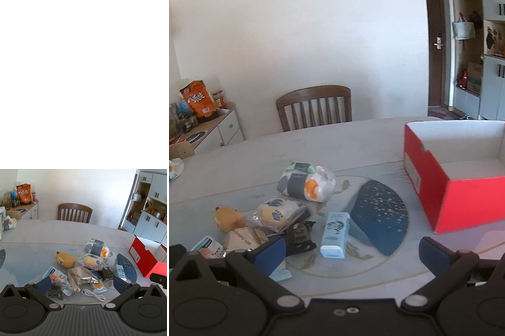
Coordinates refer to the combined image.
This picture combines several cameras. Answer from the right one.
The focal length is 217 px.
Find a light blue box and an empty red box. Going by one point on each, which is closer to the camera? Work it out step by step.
Light blue box: at (335, 234), depth ≈ 30.7 cm
Empty red box: at (479, 180), depth ≈ 26.1 cm
Compare the depths: 26.1 < 30.7
Answer: empty red box
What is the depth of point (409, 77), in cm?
124.8
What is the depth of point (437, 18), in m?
2.204
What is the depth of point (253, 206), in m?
0.419
